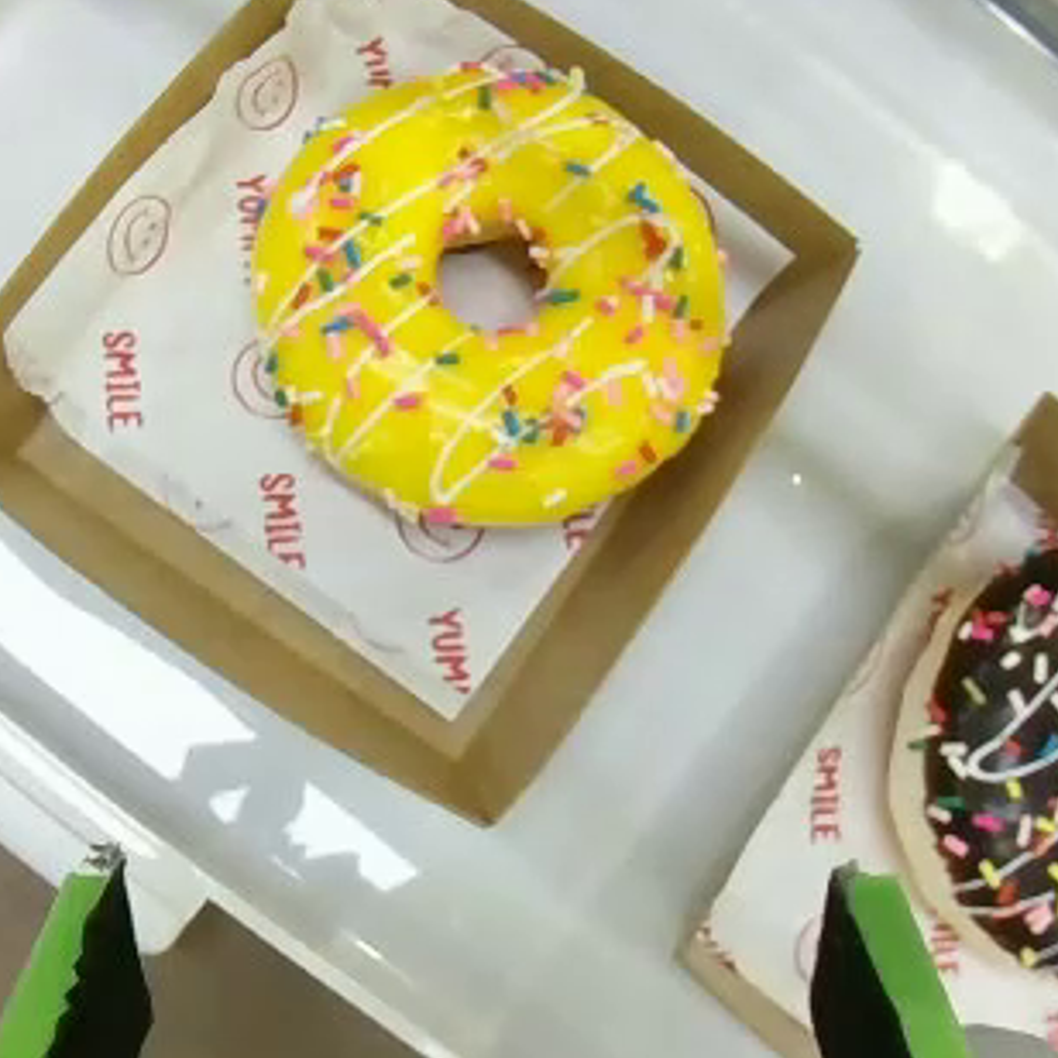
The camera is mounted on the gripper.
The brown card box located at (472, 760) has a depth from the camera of 233 millimetres.
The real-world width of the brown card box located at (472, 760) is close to 136 millimetres.
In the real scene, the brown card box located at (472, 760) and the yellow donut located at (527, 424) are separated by 64 millimetres, point to point.
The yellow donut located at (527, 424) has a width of 90 millimetres.
